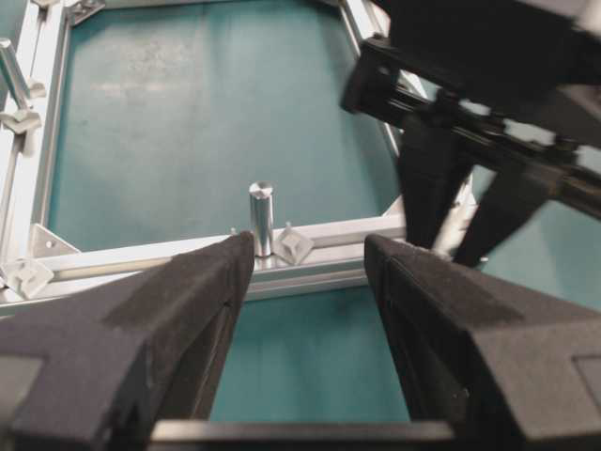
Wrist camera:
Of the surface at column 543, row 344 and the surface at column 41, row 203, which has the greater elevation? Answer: the surface at column 543, row 344
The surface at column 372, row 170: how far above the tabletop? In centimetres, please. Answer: approx. 0.0cm
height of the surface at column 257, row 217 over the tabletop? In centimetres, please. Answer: approx. 6.5cm
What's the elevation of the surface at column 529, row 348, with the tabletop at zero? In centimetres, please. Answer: approx. 25.4cm
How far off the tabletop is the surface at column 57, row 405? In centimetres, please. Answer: approx. 25.6cm
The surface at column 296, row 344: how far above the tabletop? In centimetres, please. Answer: approx. 0.0cm
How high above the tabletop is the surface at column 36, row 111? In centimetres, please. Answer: approx. 2.9cm
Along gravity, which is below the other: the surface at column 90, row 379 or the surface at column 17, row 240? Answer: the surface at column 17, row 240
